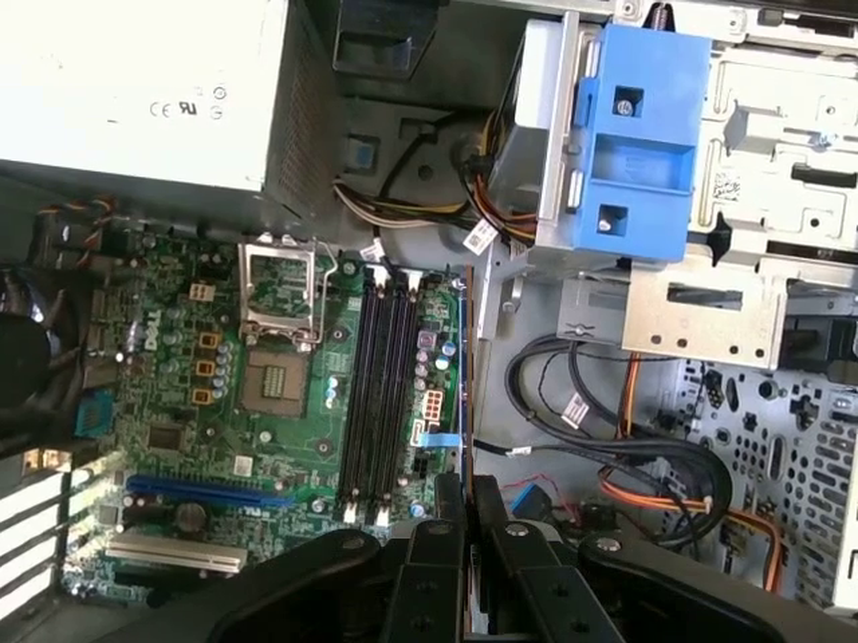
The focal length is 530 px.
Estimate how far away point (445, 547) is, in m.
0.105
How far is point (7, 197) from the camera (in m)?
0.256
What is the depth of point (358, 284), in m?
0.344
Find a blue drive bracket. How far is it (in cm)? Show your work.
Location: (638, 110)
Edge pixels: (620, 254), (650, 29)
Span in pixels = sqrt((650 - 620)**2 + (254 - 29)**2) = 227 px
Actual span ~ 8.2 cm
Distance = focal length * actual span / span in pixels = 530 * 8.2 / 227 = 19.1 cm
